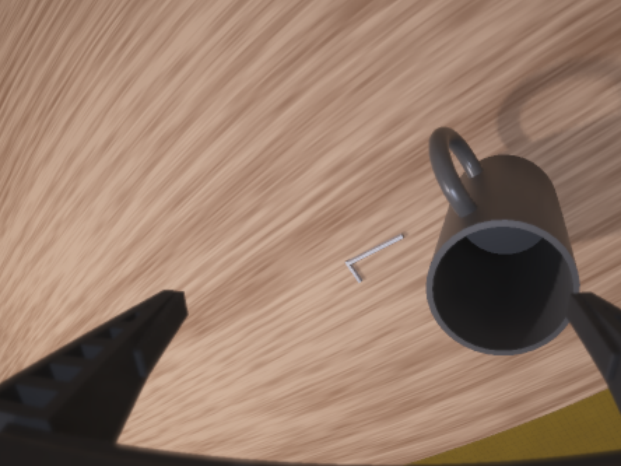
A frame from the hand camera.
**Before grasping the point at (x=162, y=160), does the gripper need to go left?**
Yes.

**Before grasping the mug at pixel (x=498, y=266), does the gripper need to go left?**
No.

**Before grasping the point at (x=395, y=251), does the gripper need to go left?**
No.

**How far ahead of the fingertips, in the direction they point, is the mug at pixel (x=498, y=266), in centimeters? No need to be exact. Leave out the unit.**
17

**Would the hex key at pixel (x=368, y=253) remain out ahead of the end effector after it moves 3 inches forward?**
Yes.

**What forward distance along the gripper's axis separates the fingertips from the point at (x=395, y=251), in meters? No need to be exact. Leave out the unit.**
0.20

